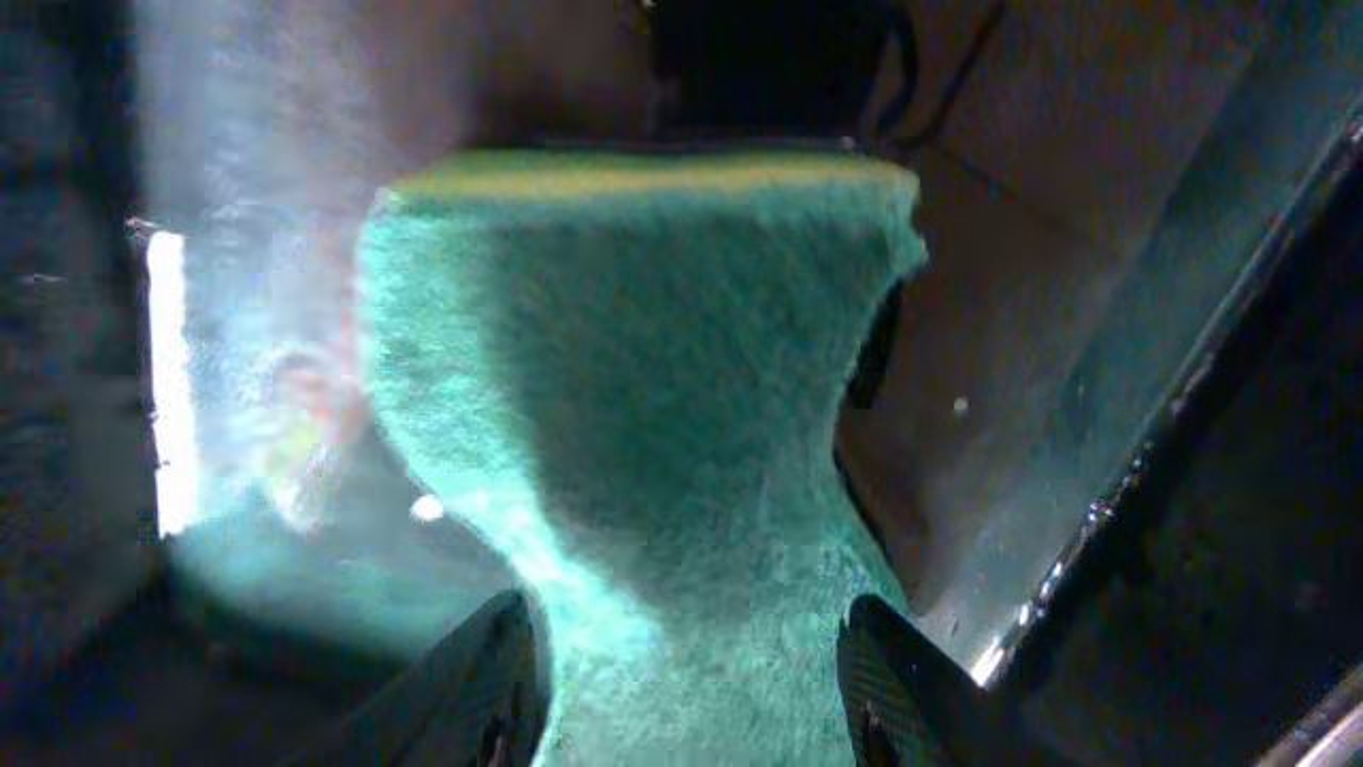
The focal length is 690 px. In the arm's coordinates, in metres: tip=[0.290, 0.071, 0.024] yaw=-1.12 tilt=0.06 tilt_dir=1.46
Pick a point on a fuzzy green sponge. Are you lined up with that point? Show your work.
Fuzzy green sponge: pixel (639, 425)
Going straight down, the gripper lands at: (680, 597)
Error right in the image ≈ -0.006 m
Error up in the image ≈ 0.027 m
Image right, in the arm's axes = (cos(yaw), sin(yaw)) = (cos(-1.12), sin(-1.12)) = (0.436, -0.900)
Image up, in the arm's axes = (-sin(yaw), cos(yaw)) = (0.900, 0.436)
Move = error right × image right + error up × image up = -0.006 × (0.436, -0.900) + 0.027 × (0.900, 0.436) = (0.022, 0.017) m
New position = tip + move = (0.290, 0.071) + (0.022, 0.017) = (0.312, 0.088) m
Length of the move = √(0.022² + 0.017²) = 0.028 m
Lined up (within 0.02 m)? 0.028 ≥ 0.02, so no
